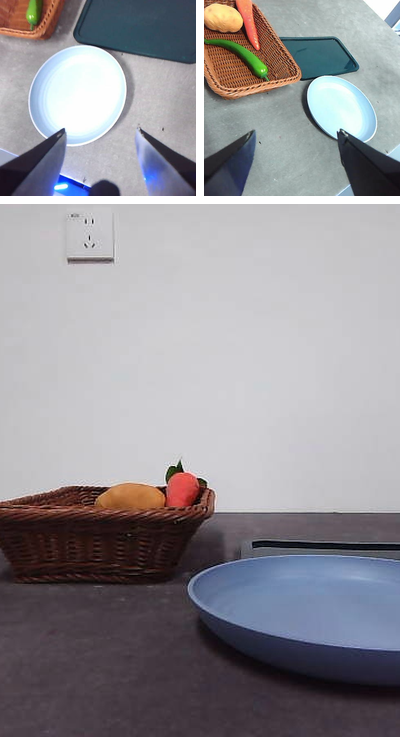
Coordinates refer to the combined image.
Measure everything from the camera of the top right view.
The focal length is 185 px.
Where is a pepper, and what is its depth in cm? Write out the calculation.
Pixel: (241, 54)
Edges: (215, 39), (268, 73)
Span in pixels = sqrt((268 - 215)^2 + (73 - 39)^2) = 63 px
Physical span: about 14.3 cm
Depth = focal length * physical span / span in pixels = 185 * 14.3 / 63 = 42.0 cm
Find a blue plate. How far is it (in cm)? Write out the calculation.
Pixel: (342, 107)
Edges: (312, 81), (370, 139)
Span in pixels = sqrt((370 - 312)^2 + (139 - 81)^2) = 82 px
Physical span: about 20.0 cm
Depth = focal length * physical span / span in pixels = 185 * 20.0 / 82 = 45.1 cm
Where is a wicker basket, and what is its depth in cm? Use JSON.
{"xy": [213, 78], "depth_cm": 32.0}
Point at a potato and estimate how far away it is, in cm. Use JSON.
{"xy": [222, 18], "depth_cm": 42.6}
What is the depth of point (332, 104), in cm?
48.7
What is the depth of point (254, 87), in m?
0.341
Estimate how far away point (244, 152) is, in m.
0.106
